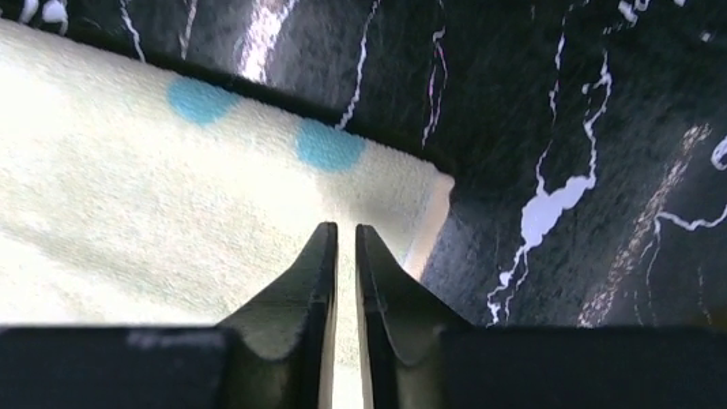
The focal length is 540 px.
The left-right offset of the towel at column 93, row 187 with respect to the end effector is 0.091 m left.
Moving straight along its axis, the tool tip reaches the level of the towel after 0.037 m.
